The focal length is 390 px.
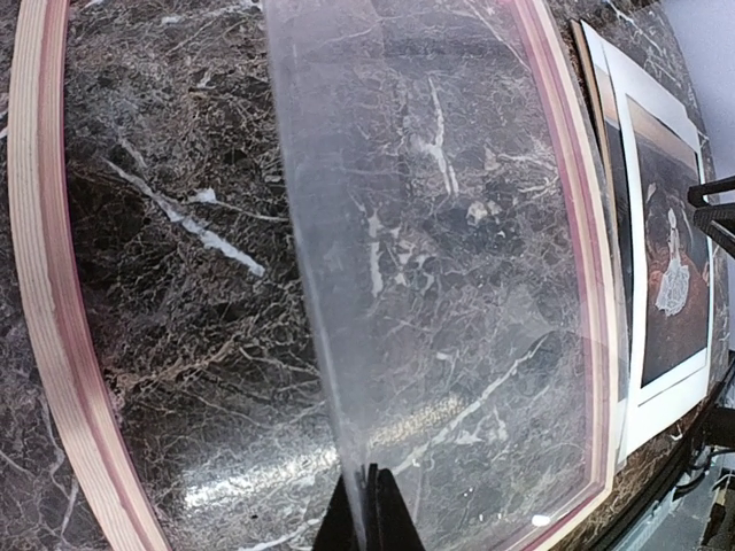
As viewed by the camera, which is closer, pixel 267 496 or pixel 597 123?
pixel 267 496

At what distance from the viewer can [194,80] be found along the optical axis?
15.3 cm

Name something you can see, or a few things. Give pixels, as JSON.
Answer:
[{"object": "clear pane", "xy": [436, 230]}]

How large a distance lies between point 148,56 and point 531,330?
0.261 meters

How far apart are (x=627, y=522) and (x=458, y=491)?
310 millimetres

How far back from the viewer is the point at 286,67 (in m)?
0.171

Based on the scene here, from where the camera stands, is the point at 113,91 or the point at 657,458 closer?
the point at 113,91

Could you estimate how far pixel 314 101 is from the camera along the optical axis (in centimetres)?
17.7

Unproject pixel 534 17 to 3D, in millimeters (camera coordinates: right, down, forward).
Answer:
(135, -198, 235)

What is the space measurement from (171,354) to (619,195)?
341 millimetres

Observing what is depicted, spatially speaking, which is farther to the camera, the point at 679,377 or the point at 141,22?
the point at 679,377

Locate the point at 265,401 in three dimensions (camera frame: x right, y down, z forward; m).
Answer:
(-0.040, 0.055, 0.165)

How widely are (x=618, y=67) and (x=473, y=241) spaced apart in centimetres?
29.5

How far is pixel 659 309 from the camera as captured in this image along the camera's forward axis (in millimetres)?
312

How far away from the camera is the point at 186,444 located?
0.491 ft

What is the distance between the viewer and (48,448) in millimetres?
123

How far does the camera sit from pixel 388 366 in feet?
0.626

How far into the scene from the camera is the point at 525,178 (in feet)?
0.762
